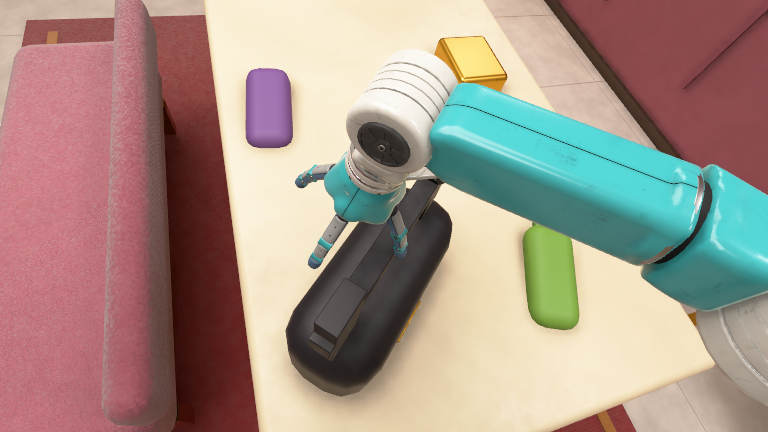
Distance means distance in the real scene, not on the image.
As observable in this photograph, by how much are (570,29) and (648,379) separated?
8.936 ft

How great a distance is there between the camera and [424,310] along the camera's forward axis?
741mm

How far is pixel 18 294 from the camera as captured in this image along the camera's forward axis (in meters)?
0.92

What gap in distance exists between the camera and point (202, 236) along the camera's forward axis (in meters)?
1.57

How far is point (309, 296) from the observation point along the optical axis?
571 mm

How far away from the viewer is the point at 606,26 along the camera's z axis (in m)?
2.52

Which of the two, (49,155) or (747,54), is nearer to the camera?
(49,155)

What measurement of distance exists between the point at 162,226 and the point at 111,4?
1.95 metres

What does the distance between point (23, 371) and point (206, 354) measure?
55.9 centimetres

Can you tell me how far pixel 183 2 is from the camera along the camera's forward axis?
7.477 ft

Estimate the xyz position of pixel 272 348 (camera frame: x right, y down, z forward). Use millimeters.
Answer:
(-192, 228, 664)

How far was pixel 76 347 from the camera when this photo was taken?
88.8 cm

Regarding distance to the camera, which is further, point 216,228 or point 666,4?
point 666,4

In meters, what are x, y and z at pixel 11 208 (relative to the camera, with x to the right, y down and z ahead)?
(-0.987, -0.020, 1.021)

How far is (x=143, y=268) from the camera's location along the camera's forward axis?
2.757 feet

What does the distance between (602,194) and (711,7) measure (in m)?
2.52

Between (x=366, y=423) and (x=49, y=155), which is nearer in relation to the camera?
(x=366, y=423)

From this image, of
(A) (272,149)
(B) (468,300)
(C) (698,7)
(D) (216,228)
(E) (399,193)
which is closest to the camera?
(E) (399,193)

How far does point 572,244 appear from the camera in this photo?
87.2cm

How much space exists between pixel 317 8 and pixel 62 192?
88.8 cm

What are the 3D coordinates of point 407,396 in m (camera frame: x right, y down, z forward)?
(0.040, 0.309, 0.661)

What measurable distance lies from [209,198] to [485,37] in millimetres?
1260

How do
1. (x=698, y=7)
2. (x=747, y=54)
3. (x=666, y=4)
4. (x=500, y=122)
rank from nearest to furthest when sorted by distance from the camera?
1. (x=500, y=122)
2. (x=747, y=54)
3. (x=698, y=7)
4. (x=666, y=4)
